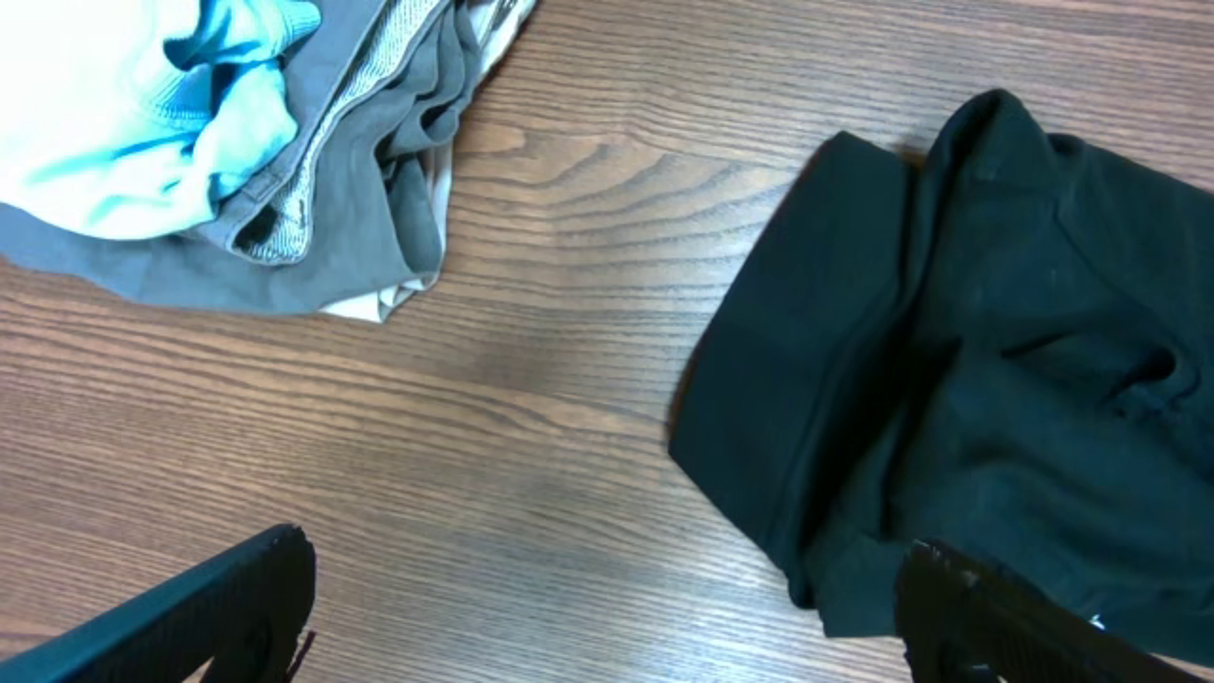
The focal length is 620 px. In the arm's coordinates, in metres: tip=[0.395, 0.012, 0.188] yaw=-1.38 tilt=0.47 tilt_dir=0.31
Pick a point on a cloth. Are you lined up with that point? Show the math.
Cloth: pixel (951, 391)
Spot straight below the gripper: (632, 421)
Gap right in the picture ≈ 0.115 m
Gap up in the picture ≈ 0.019 m
Picture right, in the arm's axes = (cos(yaw), sin(yaw)) = (cos(-1.38), sin(-1.38)) = (0.190, -0.982)
Picture up, in the arm's axes = (-sin(yaw), cos(yaw)) = (0.982, 0.190)
Move = gap right · picture right + gap up · picture up = 0.115 · (0.190, -0.982) + 0.019 · (0.982, 0.190) = (0.041, -0.109) m
Goal = tip + move = (0.395, 0.012) + (0.041, -0.109) = (0.436, -0.097) m
Distance to move = √(0.041² + (-0.109)²) = 0.116 m
Lined up (within 0.02 m)? 0.116 ≥ 0.02, so no
